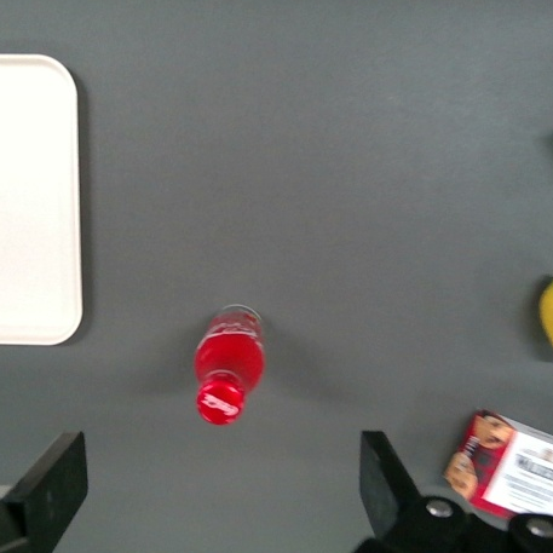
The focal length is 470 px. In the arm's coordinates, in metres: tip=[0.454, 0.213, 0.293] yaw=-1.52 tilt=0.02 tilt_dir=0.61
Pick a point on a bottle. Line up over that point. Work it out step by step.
Bottle: at (230, 363)
Where the gripper would land: (242, 302)
Gap right in the picture ≈ -0.005 m
Gap up in the picture ≈ -0.020 m
Picture right, in the arm's axes = (cos(yaw), sin(yaw)) = (cos(-1.52), sin(-1.52)) = (0.051, -0.999)
Picture up, in the arm's axes = (-sin(yaw), cos(yaw)) = (0.999, 0.051)
Move = gap right × picture right + gap up × picture up = -0.005 × (0.051, -0.999) + (-0.020) × (0.999, 0.051) = (-0.020, 0.004) m
New position = tip + move = (0.454, 0.213) + (-0.020, 0.004) = (0.434, 0.217) m
Length of the move = √((-0.020)² + 0.004²) = 0.02040 m
Lined up before the move (within 0.02 m)? 0.02040 ≥ 0.02, so no
